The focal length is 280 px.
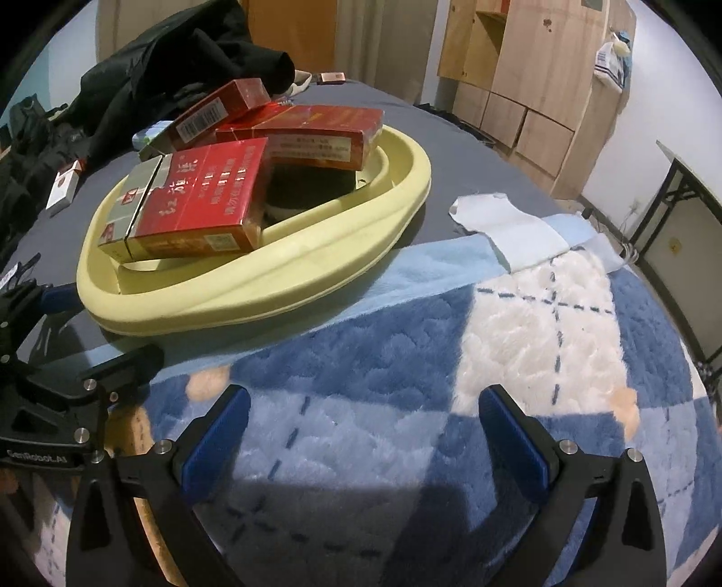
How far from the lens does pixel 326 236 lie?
0.375 ft

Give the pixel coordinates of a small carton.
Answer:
(63,184)

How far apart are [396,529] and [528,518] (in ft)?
0.180

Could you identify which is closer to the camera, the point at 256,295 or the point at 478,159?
the point at 256,295

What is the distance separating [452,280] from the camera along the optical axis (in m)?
0.135

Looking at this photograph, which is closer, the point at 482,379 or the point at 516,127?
the point at 482,379

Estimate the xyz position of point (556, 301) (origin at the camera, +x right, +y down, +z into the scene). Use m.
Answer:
(0.108, -0.007, 0.129)

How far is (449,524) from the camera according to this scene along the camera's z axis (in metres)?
0.077

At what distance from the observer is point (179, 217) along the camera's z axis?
0.309ft

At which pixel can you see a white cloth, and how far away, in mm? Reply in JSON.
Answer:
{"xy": [510, 230], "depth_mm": 158}

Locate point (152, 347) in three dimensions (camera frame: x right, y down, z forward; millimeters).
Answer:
(-107, 17, 110)

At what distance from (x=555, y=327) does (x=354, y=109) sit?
166 millimetres

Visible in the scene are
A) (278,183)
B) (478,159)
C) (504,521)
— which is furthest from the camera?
(478,159)

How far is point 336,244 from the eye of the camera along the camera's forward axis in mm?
114

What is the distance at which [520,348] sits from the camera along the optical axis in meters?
0.116

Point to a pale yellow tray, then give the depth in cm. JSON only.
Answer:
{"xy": [253, 275], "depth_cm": 10.3}

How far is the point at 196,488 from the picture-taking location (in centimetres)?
5.7

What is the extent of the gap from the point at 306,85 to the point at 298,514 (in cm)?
67.0

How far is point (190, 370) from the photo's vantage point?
0.111 meters

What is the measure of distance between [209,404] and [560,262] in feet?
0.696
